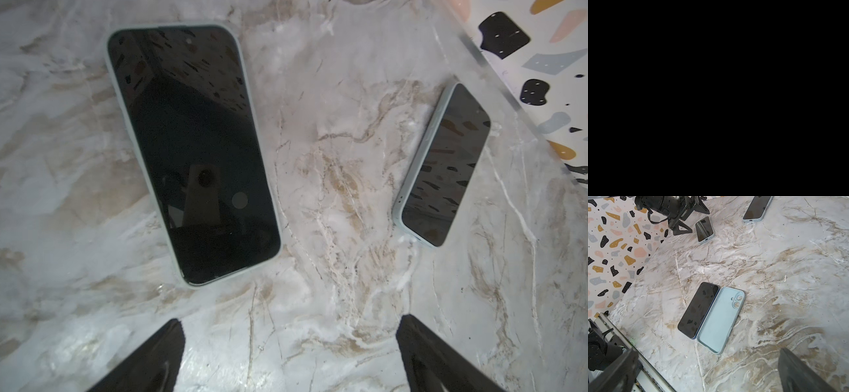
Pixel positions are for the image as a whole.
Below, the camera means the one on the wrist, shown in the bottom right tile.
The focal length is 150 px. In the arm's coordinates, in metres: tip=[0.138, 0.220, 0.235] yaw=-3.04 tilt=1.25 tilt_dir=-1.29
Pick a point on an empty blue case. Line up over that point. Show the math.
Empty blue case: at (720, 319)
Going straight down, the gripper lands at: (770, 391)
Offset right in the picture ≈ -0.080 m
Offset up in the picture ≈ 0.136 m
Picture right, in the arm's axes = (cos(yaw), sin(yaw)) = (cos(-3.04), sin(-3.04)) = (-0.995, -0.101)
Picture up, in the arm's axes = (-sin(yaw), cos(yaw)) = (0.101, -0.995)
Move = offset right × picture right + offset up × picture up = -0.080 × (-0.995, -0.101) + 0.136 × (0.101, -0.995) = (0.093, -0.127) m
New position = tip + move = (0.138, 0.220) + (0.093, -0.127) = (0.231, 0.093) m
Length of the move = √(0.093² + (-0.127)²) = 0.157 m
Already lined up (within 0.02 m)? 0.157 ≥ 0.02, so no
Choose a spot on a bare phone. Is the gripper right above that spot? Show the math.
Bare phone: at (698, 309)
Going straight down, the gripper lands at: (770, 391)
Offset right in the picture ≈ -0.141 m
Offset up in the picture ≈ 0.174 m
Picture right, in the arm's axes = (cos(yaw), sin(yaw)) = (cos(-3.04), sin(-3.04)) = (-0.995, -0.101)
Picture up, in the arm's axes = (-sin(yaw), cos(yaw)) = (0.101, -0.995)
Move = offset right × picture right + offset up × picture up = -0.141 × (-0.995, -0.101) + 0.174 × (0.101, -0.995) = (0.158, -0.159) m
New position = tip + move = (0.138, 0.220) + (0.158, -0.159) = (0.296, 0.061) m
Length of the move = √(0.158² + (-0.159)²) = 0.224 m
Lined up (within 0.02 m)? 0.224 ≥ 0.02, so no
